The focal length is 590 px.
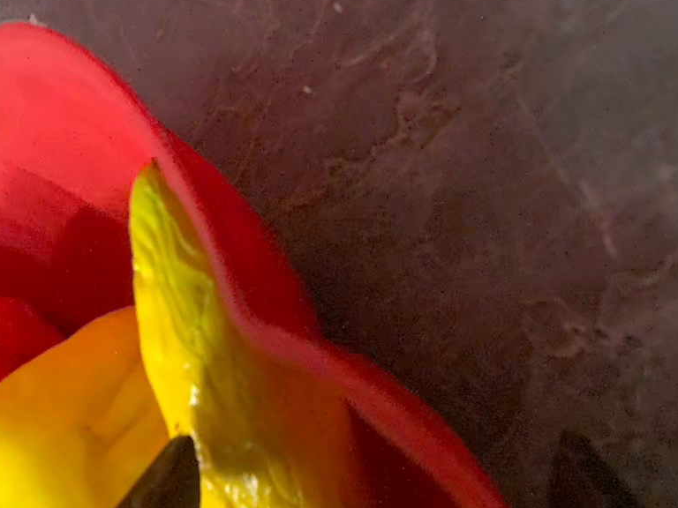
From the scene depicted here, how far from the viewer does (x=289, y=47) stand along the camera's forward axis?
12.4cm

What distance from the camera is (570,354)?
0.106m

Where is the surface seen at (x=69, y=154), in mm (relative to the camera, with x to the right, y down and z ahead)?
(-63, -23, 143)

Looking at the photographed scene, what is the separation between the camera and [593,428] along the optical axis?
0.108 meters

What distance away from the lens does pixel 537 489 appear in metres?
0.120

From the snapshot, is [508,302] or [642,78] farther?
[508,302]

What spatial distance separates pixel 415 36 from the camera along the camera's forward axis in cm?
10.5

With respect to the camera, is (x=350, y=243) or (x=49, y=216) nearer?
(x=350, y=243)

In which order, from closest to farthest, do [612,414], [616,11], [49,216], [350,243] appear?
[616,11], [612,414], [350,243], [49,216]

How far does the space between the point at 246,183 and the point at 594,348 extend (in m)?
0.083

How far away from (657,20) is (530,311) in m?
0.051

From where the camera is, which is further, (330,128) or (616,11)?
(330,128)

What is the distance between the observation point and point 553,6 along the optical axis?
88 millimetres

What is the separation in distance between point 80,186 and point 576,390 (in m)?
0.119

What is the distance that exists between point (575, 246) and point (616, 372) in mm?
21

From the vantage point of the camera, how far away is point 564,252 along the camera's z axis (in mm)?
101

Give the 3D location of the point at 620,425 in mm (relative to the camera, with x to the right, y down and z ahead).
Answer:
(47, 26, 105)

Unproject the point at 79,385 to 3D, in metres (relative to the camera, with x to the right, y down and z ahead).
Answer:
(-0.051, 0.023, 0.127)

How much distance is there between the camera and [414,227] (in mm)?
118

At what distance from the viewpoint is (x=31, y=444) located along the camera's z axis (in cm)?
12.2

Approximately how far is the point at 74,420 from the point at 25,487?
0.012m

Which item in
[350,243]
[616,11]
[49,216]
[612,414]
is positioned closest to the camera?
[616,11]

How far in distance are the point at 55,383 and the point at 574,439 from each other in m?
0.098
